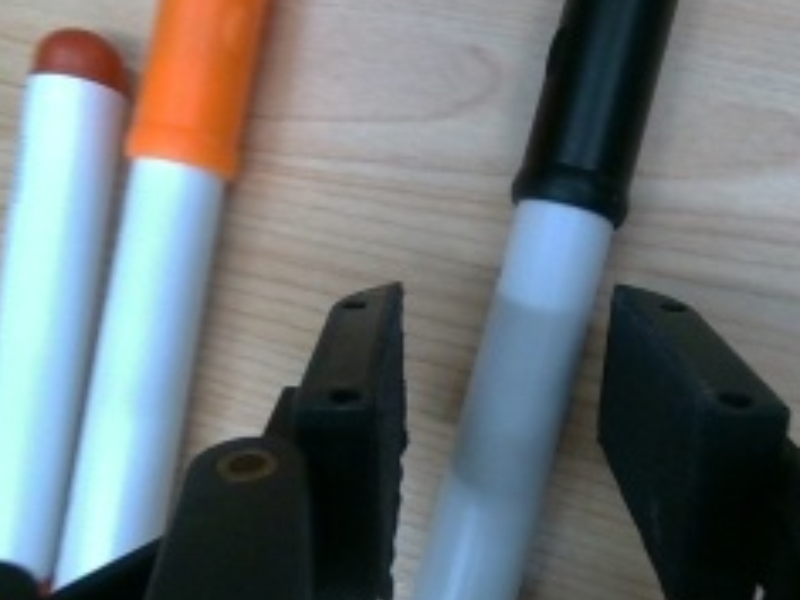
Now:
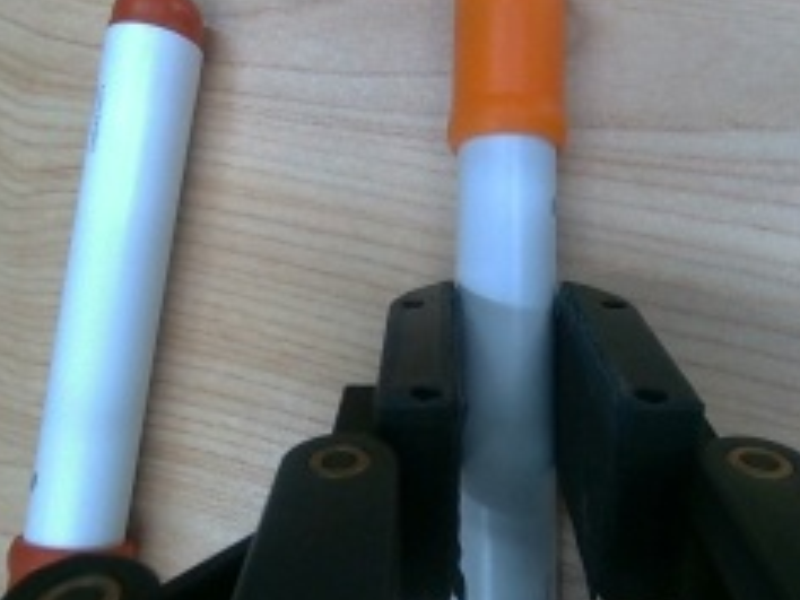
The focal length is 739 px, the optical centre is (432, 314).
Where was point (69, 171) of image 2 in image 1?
[0, 212]
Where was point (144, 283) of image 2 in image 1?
[68, 329]
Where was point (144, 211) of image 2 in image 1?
[67, 260]
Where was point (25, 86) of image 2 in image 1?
out of view
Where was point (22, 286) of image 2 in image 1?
out of view
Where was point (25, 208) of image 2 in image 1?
out of view
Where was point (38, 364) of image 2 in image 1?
out of view
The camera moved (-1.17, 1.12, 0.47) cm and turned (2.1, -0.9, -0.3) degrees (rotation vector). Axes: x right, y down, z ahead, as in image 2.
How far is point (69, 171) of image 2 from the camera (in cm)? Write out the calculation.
Match in image 1: (0, 212)
Lens distortion: small
With the camera's turn undone = (0, 212) rotated by (-2.1, 0.9, 0.3) degrees = (18, 238)
Disparity in y = 238 - 171 = 67 px
Pixels from centre = 238 - 314 = -76 px
Depth = (focal length · move down - pixels from centre · move ahead) / disparity = (739 · 1.12 - (-76) · 0.47) / 67 = (827.68 - (-35.72)) / 67 = 863.4 / 67 = 12.9 cm
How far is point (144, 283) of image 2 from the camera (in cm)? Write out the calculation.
Match in image 1: (68, 329)
Lens distortion: small
With the camera's turn undone = (68, 329) rotated by (-2.1, 0.9, 0.3) degrees = (82, 354)
Disparity in y = 354 - 283 = 71 px
Pixels from centre = 354 - 314 = 40 px
Depth = (focal length · move down - pixels from centre · move ahead) / disparity = (739 · 1.12 - 40 · 0.47) / 71 = (827.68 - 18.8) / 71 = 808.88 / 71 = 11.4 cm
